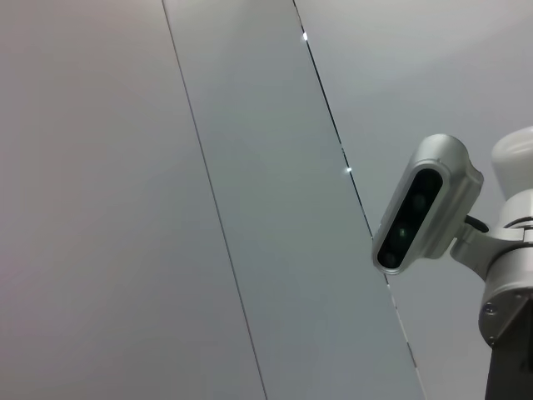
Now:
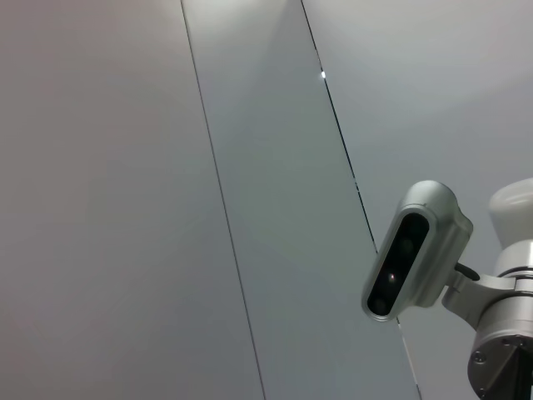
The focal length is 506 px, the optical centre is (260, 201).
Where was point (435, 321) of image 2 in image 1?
[425, 284]
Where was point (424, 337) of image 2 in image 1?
[415, 301]
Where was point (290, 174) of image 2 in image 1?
[274, 142]
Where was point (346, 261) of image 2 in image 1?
[335, 228]
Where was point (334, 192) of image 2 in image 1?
[320, 159]
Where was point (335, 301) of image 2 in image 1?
[324, 269]
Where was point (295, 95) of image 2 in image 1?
[276, 59]
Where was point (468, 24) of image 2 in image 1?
out of view
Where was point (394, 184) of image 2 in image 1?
[381, 148]
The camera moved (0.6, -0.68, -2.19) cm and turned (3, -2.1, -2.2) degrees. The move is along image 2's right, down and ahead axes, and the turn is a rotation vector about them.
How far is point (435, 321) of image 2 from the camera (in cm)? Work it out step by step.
In image 1: (425, 284)
Lens distortion: small
With the camera's turn undone = (425, 284) rotated by (-3, 2.1, 2.2) degrees = (444, 320)
Parallax in x = 444 − 435 = 9 px, too small to triangulate
Estimated depth ≈ 70.5 cm
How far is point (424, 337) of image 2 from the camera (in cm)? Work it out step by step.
In image 1: (415, 301)
Lens distortion: small
With the camera's turn undone = (415, 301) rotated by (-3, 2.1, 2.2) degrees = (433, 337)
Parallax in x = 433 − 424 = 9 px, too small to triangulate
Estimated depth ≈ 70.9 cm
